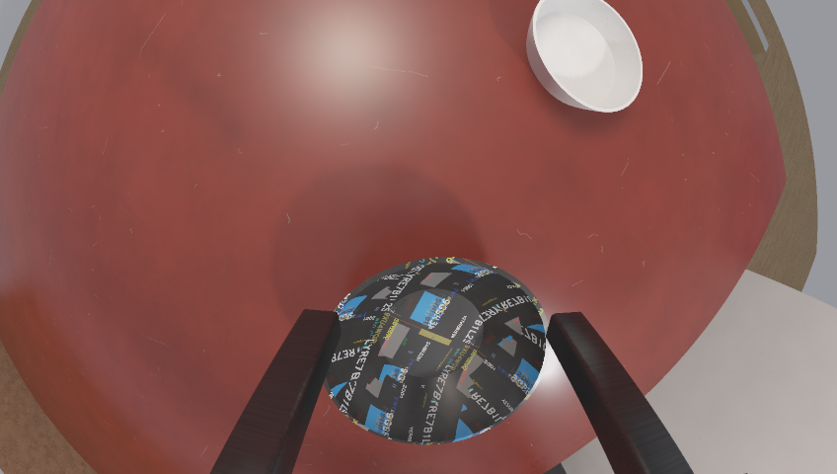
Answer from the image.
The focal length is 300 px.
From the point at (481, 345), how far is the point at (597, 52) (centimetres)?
21.7 centimetres

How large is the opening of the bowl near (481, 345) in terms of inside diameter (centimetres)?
12.3 centimetres

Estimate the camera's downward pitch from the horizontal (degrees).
77°

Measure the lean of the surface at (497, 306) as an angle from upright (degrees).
42°

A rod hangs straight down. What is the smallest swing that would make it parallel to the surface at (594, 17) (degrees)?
16°

